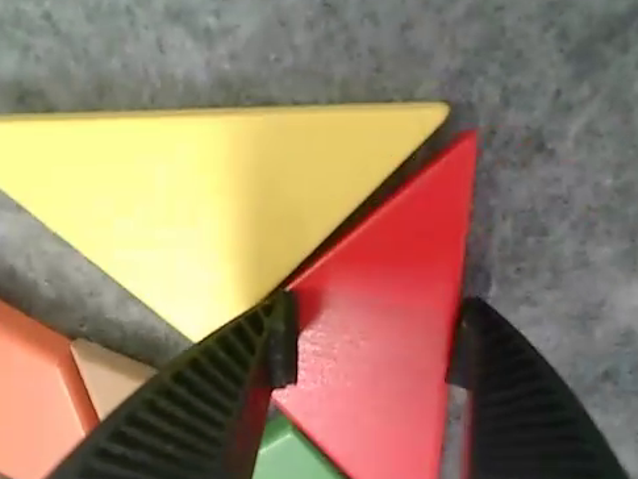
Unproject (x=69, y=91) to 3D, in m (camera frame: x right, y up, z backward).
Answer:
(-0.048, 0.028, -0.115)

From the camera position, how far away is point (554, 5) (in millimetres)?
101

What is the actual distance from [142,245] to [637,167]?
97 millimetres

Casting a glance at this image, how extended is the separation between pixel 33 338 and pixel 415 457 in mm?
86

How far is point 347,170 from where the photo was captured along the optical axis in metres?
0.11

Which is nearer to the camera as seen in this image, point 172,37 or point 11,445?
point 172,37

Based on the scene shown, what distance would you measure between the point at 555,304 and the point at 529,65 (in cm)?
4.8

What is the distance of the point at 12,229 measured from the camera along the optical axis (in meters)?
0.13

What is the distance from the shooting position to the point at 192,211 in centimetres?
11.7

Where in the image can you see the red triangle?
(382, 286)

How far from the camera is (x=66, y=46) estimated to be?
11.2 centimetres

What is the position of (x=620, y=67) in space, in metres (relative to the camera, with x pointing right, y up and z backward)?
(0.054, 0.031, -0.104)

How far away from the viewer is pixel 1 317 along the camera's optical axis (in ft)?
0.43

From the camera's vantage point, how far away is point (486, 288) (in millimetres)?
121

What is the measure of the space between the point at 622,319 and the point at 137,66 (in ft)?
0.35

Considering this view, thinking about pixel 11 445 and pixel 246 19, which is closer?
pixel 246 19

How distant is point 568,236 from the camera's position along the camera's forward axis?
0.12 m
